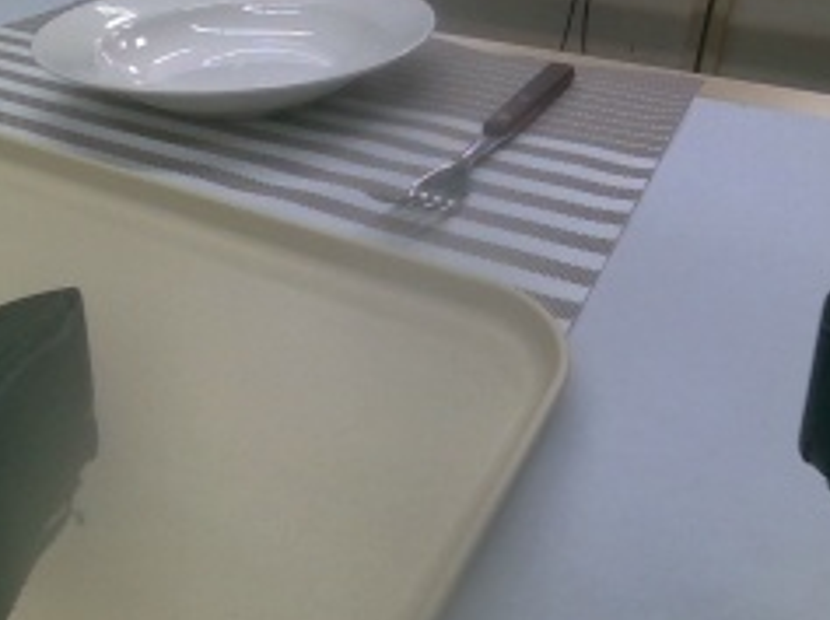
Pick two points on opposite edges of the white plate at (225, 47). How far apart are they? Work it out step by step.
Real size ~ 19.4 cm
Edge pixels: (33, 45), (418, 45)
Size in pixels = 418 - 33 = 385 px
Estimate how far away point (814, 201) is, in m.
0.307
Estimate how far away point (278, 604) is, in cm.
15.7
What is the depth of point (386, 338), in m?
0.230
